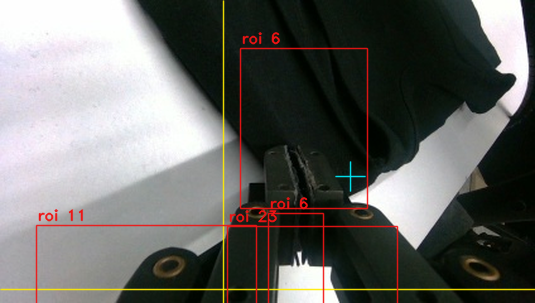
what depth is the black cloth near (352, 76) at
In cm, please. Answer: 16.8 cm
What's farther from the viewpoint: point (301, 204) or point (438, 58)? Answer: point (438, 58)
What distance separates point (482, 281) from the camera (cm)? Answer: 5.3 cm
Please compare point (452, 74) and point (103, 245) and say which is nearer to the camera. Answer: point (103, 245)
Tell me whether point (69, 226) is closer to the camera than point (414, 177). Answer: yes
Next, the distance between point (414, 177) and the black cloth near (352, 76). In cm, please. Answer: 8.5 cm
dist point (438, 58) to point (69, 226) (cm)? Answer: 26.6 cm
